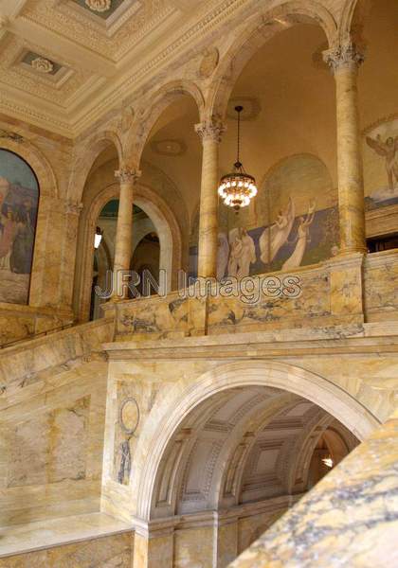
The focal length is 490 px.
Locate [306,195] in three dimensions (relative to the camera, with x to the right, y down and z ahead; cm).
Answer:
(257, -212, 1173)

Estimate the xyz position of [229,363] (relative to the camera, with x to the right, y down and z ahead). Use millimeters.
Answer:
(413, 1061, 6582)

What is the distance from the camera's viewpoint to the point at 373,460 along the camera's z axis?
5.12ft

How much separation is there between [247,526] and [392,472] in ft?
27.6

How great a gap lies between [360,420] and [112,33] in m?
8.54

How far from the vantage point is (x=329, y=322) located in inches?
217

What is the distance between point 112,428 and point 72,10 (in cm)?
772

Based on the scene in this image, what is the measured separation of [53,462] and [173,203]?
866cm

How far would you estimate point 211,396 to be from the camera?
6.86m

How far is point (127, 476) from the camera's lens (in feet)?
26.3

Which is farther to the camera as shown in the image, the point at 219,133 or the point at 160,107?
the point at 160,107

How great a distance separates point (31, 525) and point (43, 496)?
53 cm

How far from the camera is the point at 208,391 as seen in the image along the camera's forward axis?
683 cm

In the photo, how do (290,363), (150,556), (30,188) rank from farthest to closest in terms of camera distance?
(30,188), (150,556), (290,363)

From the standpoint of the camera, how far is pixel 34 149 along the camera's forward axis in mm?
12195

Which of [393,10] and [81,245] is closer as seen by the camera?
[393,10]

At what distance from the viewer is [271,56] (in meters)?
9.94

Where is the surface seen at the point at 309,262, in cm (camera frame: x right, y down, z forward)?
(255, -49, 1132)

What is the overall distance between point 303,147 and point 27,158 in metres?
6.79

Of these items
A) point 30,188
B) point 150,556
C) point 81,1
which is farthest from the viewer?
point 30,188

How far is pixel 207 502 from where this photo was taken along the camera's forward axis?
8.51 metres

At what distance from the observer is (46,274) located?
39.1 feet

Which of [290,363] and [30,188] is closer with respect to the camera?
[290,363]
